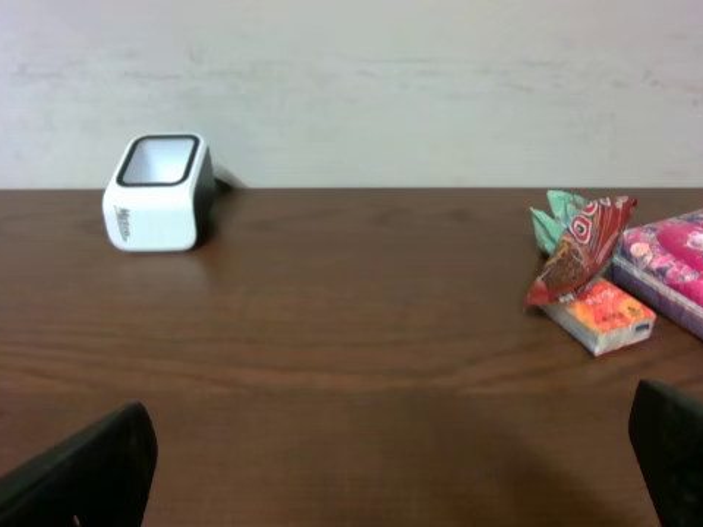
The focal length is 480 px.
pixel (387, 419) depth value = 0.301 meters
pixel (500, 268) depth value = 0.444 meters
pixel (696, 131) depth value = 0.542 meters
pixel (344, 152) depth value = 0.588 meters
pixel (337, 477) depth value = 0.269 meters
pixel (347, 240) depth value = 0.501 meters
